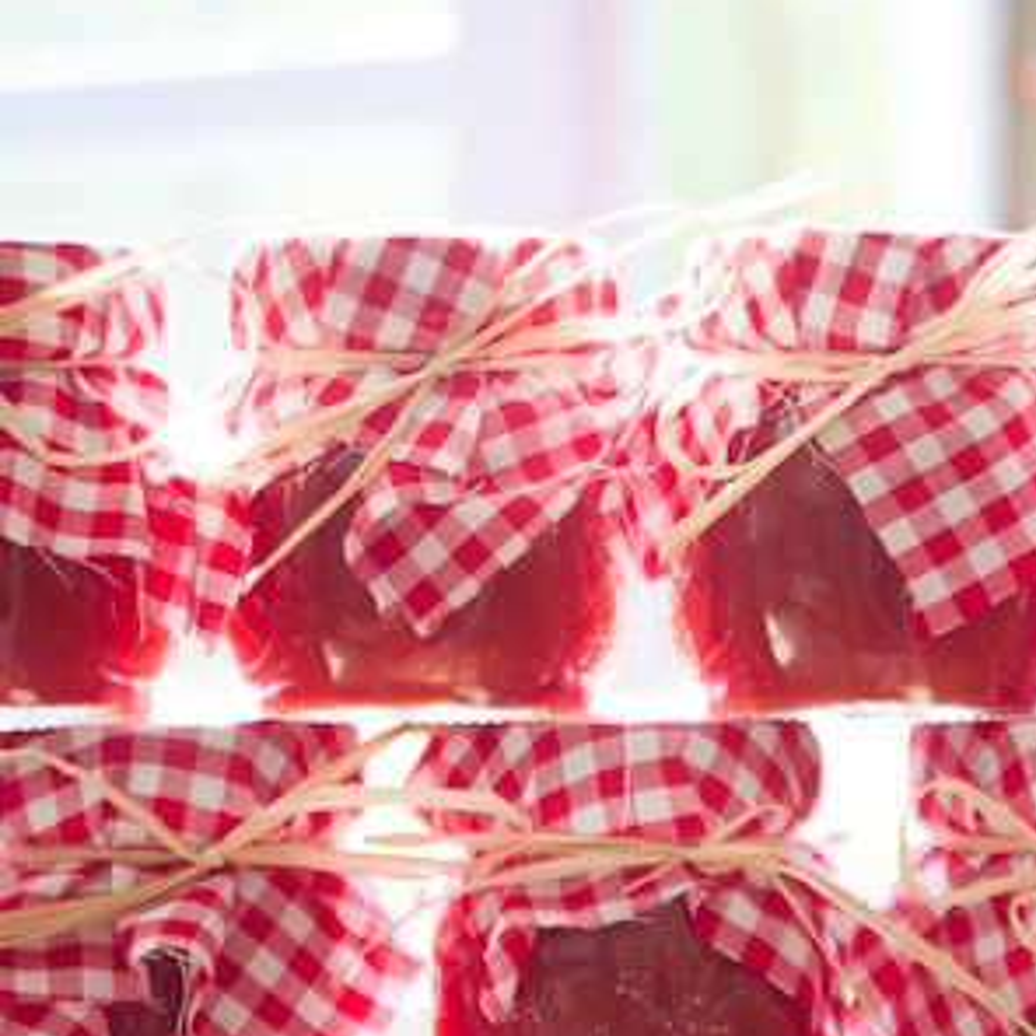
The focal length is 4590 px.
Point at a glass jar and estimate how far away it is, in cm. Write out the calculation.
Pixel: (873, 470)
Edges: (869, 232), (873, 701)
Size in pixels = √((873 − 869)² + (701 − 232)²) = 469 px
Physical size ≈ 7.5 cm
Distance from the camera = focal length × physical size / size in pixels = 4590 × 7.5 / 469 = 73.4 cm
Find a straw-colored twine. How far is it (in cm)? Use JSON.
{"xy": [733, 859], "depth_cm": 72.4}
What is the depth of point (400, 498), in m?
0.727
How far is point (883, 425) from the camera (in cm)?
73.4
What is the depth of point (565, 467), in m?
0.739
